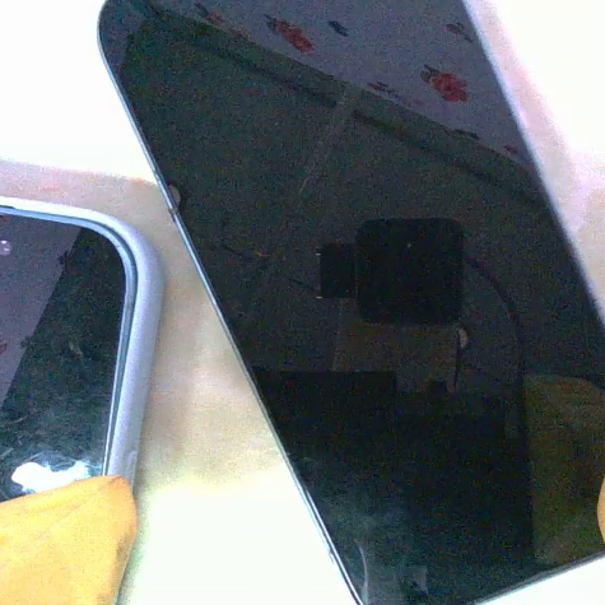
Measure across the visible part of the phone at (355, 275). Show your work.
True size: about 7.0 cm
Edge pixels: (228, 331), (544, 193)
Size in pixels = sqrt((544 - 228)^2 + (331 - 193)^2) = 345 px
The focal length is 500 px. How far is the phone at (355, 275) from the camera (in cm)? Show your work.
Distance from the camera = focal length * true size / size in pixels = 500 * 7.0 / 345 = 10.1 cm
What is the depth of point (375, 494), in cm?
10.3
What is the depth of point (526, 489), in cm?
10.1
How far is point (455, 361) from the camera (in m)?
0.100
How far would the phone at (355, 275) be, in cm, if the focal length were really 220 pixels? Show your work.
Distance from the camera = focal length * true size / size in pixels = 220 * 7.0 / 345 = 4.5 cm
